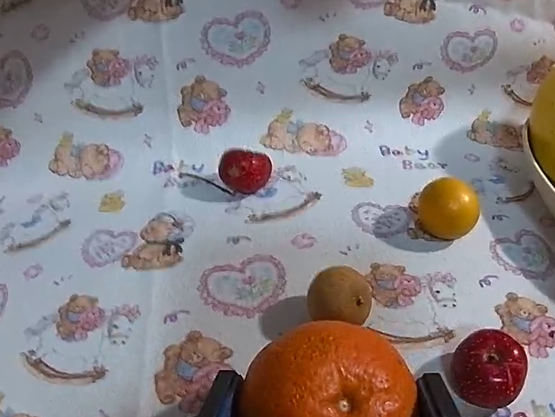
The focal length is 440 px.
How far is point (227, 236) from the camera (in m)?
0.197
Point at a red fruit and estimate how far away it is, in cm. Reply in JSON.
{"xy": [488, 367], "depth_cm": 13.3}
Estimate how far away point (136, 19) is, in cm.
18.2
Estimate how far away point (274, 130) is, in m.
0.247
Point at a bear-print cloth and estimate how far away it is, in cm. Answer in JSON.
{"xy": [54, 296], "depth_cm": 16.8}
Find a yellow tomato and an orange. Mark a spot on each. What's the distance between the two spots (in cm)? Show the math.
Yellow tomato: at (448, 202), depth ≈ 18.6 cm
Orange: at (328, 396), depth ≈ 9.9 cm
Gap across the image ≈ 7.9 cm
Depth gap = 18.6 − 9.9 = 8.7 cm
Total distance = √(gap across the image² + depth gap²) = √(7.9² + 8.7²) = 11.8 cm
